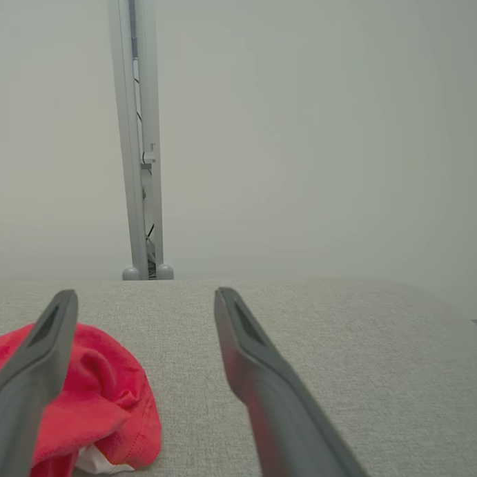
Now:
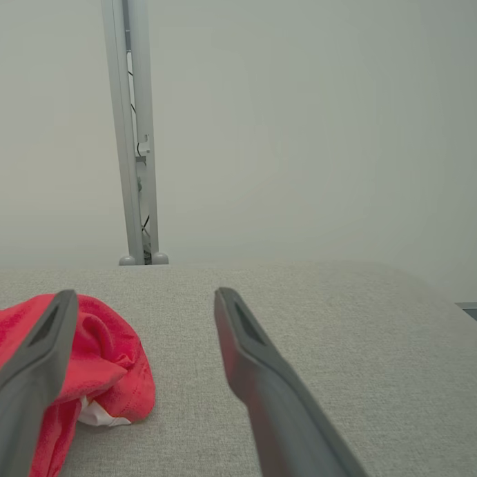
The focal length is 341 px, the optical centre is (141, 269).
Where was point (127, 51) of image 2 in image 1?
[133, 58]
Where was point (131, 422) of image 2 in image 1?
[134, 469]
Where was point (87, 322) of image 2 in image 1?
[85, 358]
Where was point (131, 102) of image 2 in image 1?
[137, 110]
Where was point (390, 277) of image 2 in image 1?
[411, 298]
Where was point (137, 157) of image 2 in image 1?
[142, 165]
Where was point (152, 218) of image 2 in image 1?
[156, 227]
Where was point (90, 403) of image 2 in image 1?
[88, 449]
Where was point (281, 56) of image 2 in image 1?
[293, 63]
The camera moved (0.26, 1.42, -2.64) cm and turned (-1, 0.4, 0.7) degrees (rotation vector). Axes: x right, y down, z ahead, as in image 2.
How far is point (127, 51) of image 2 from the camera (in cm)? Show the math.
In image 1: (133, 58)
Lens distortion: small
Corrected for the turn = (133, 58) rotated by (1, -0.4, -0.7) degrees = (128, 50)
Shift in x = 128 - 127 = 1 px, too small to triangulate
Estimated depth ≈ 61.9 cm
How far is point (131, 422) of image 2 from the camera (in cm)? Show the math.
In image 1: (134, 469)
Lens distortion: small
Corrected for the turn = (134, 469) rotated by (1, -0.4, -0.7) degrees = (134, 461)
Shift in y = 461 - 422 = 39 px
Pixels from centre = 461 - 269 = 192 px
Depth = (focal length * move down - pixels from centre * move ahead) / shift = (341 * 1.42 - 192 * (-2.64)) / 39 = (484.22 - (-506.88)) / 39 = 991.1 / 39 = 25.4 cm
